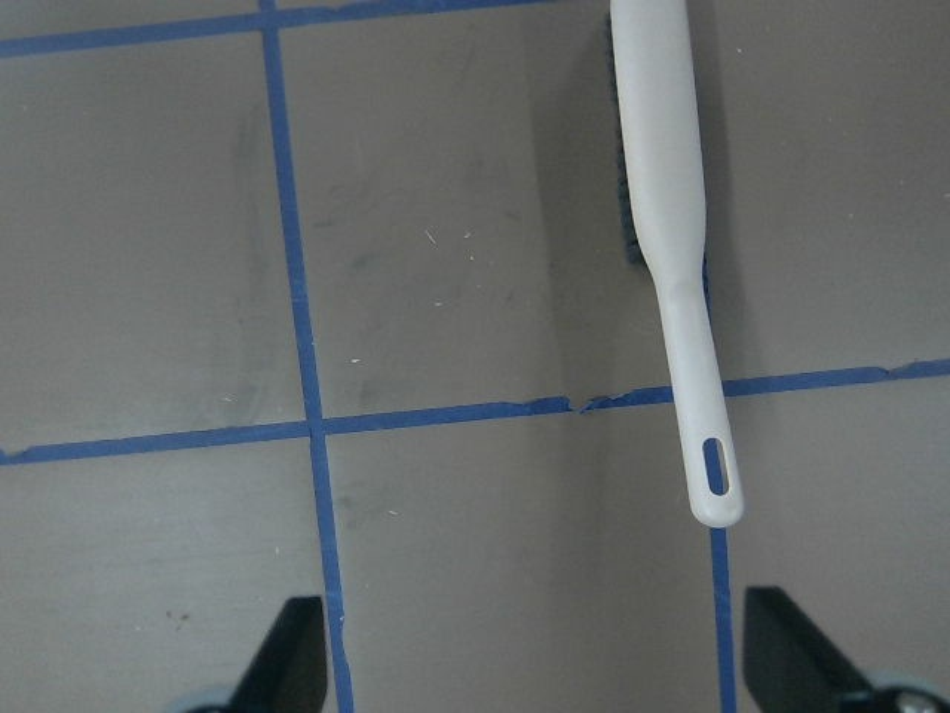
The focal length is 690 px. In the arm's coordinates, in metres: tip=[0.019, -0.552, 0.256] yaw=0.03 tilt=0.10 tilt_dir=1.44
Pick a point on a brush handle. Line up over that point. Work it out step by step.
Brush handle: pixel (690, 352)
Spot straight below the gripper: (496, 452)
Gap right in the image ≈ 0.098 m
Gap up in the image ≈ 0.057 m
Image right, in the arm's axes = (cos(yaw), sin(yaw)) = (cos(0.03), sin(0.03)) = (1.000, 0.030)
Image up, in the arm's axes = (-sin(yaw), cos(yaw)) = (-0.030, 1.000)
Move = gap right × image right + gap up × image up = 0.098 × (1.000, 0.030) + 0.057 × (-0.030, 1.000) = (0.096, 0.060) m
Goal = tip + move = (0.019, -0.552) + (0.096, 0.060) = (0.115, -0.492) m
Distance to move = √(0.096² + 0.060²) = 0.113 m
Lined up before moving (within 0.02 m)? 0.113 ≥ 0.02, so no
